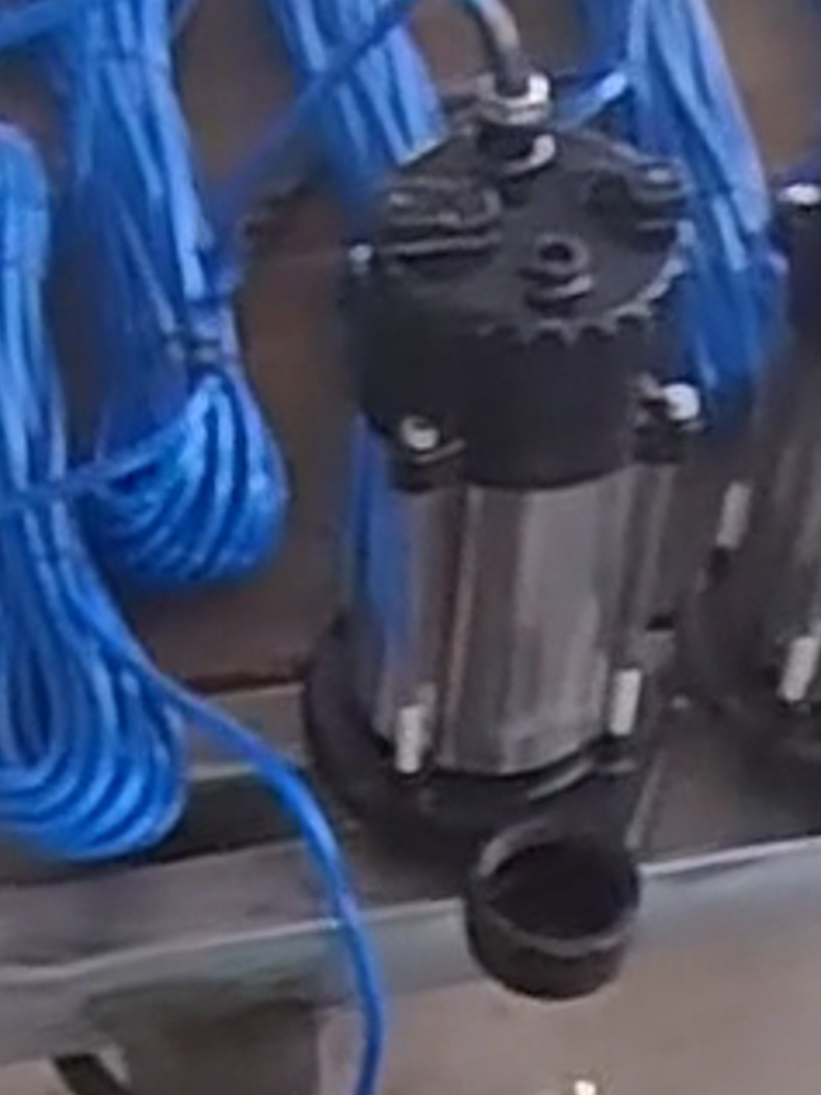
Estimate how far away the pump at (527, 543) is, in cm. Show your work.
Endpoints: (551, 104), (469, 952)
Actual size ~ 25.7 cm
Apparent size = sqrt((551 - 469)**2 + (952 - 104)**2) = 852 px
Focal length ~ 2300 px
Depth = focal length * actual size / apparent size = 2300 * 25.7 / 852 = 69.4 cm
